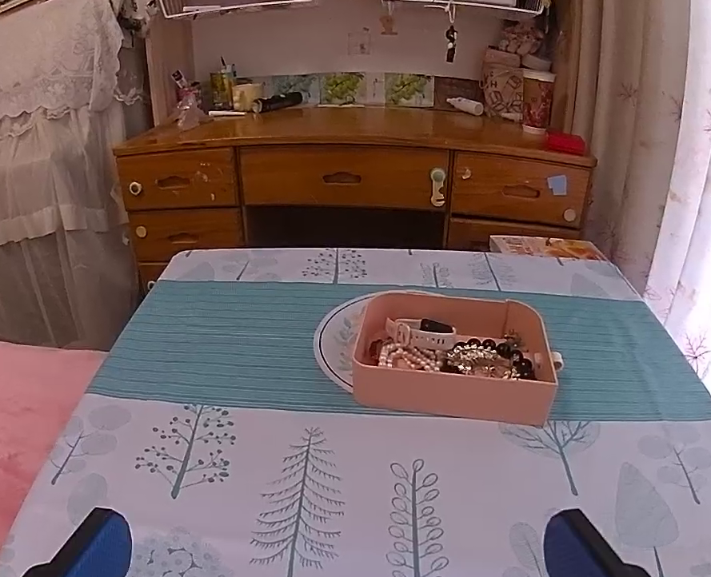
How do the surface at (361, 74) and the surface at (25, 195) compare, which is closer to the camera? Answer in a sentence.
Between the surface at (361, 74) and the surface at (25, 195), the one more in the foreground is the surface at (25, 195).
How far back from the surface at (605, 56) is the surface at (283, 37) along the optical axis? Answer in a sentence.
Depth-wise, the surface at (283, 37) exceeds the surface at (605, 56) by 18.8 inches.
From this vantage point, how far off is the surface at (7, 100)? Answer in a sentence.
The distance between the lens and the surface at (7, 100) is 42.7 inches.
